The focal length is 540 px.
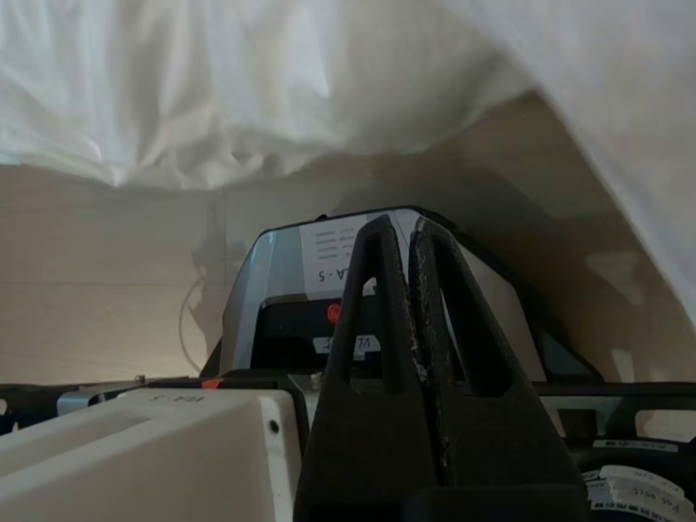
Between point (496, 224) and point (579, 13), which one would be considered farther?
point (496, 224)

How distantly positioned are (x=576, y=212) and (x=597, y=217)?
0.030m

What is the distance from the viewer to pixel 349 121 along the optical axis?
38.5 cm

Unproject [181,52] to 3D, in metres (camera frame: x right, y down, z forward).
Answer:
(-0.129, -0.161, 0.416)

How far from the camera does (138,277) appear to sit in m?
1.303

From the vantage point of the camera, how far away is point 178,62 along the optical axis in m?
0.423

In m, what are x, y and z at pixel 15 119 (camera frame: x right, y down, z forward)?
(-0.311, -0.133, 0.509)

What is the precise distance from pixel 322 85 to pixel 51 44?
0.239 metres

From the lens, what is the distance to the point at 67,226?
143.5cm

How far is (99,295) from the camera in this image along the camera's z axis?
4.580 feet

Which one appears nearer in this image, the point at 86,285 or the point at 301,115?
the point at 301,115

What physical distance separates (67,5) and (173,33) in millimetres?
89

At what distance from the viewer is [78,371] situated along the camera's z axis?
1.491 m

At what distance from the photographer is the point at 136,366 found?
1344 millimetres

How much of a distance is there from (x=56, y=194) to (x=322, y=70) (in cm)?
132.6

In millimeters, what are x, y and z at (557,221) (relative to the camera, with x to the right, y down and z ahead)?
(308, -59, 776)

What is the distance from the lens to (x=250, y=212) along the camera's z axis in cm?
108.8

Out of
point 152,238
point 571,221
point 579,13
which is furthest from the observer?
point 152,238

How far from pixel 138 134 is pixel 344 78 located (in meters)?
0.206

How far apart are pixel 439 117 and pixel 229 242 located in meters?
0.821

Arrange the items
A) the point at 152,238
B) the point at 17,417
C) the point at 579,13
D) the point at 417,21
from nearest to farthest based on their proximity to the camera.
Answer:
1. the point at 579,13
2. the point at 417,21
3. the point at 17,417
4. the point at 152,238

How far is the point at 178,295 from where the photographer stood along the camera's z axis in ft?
4.041

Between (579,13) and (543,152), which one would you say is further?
(543,152)
